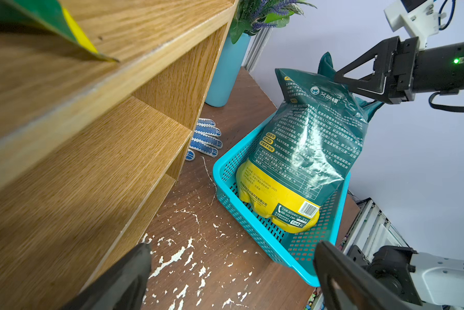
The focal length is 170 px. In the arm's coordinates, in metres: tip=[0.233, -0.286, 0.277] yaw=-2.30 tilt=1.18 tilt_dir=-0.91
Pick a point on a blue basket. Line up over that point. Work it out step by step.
Blue basket: at (295, 247)
Spot straight below the gripper: (165, 285)
Gap right in the picture: about 0.240 m
Gap up in the picture: about 0.062 m
Picture right, in the arm's axes = (cos(yaw), sin(yaw)) = (cos(-2.30), sin(-2.30)) = (-0.666, -0.746)
Picture up, in the arm's axes = (-sin(yaw), cos(yaw)) = (0.746, -0.666)
Move = gap right * picture right + gap up * picture up = 0.240 * (-0.666, -0.746) + 0.062 * (0.746, -0.666) = (-0.114, -0.220) m
Goal = tip + move = (0.233, -0.286) + (-0.114, -0.220) = (0.119, -0.506) m
Length of the move = sqrt((-0.114)^2 + (-0.220)^2) = 0.248 m
Already lined up (within 0.02 m)? 0.248 >= 0.02, so no
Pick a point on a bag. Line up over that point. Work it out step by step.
Bag: at (297, 166)
Spot straight below the gripper: (165, 285)
Gap right in the picture: about 0.178 m
Gap up in the picture: about 0.161 m
Picture right, in the arm's axes = (cos(yaw), sin(yaw)) = (cos(-2.30), sin(-2.30)) = (-0.666, -0.746)
Picture up, in the arm's axes = (-sin(yaw), cos(yaw)) = (0.746, -0.666)
Move = gap right * picture right + gap up * picture up = 0.178 * (-0.666, -0.746) + 0.161 * (0.746, -0.666) = (0.002, -0.240) m
Goal = tip + move = (0.233, -0.286) + (0.002, -0.240) = (0.235, -0.526) m
Length of the move = sqrt(0.002^2 + (-0.240)^2) = 0.240 m
Already lined up (within 0.02 m)? 0.240 >= 0.02, so no
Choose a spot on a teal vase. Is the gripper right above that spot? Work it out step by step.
Teal vase: at (232, 56)
Spot straight below the gripper: (165, 285)
Gap right in the picture: about 0.046 m
Gap up in the picture: about 0.435 m
Picture right, in the arm's axes = (cos(yaw), sin(yaw)) = (cos(-2.30), sin(-2.30)) = (-0.666, -0.746)
Picture up, in the arm's axes = (-sin(yaw), cos(yaw)) = (0.746, -0.666)
Move = gap right * picture right + gap up * picture up = 0.046 * (-0.666, -0.746) + 0.435 * (0.746, -0.666) = (0.294, -0.324) m
Goal = tip + move = (0.233, -0.286) + (0.294, -0.324) = (0.527, -0.610) m
Length of the move = sqrt(0.294^2 + (-0.324)^2) = 0.438 m
Lined up (within 0.02 m)? 0.438 >= 0.02, so no
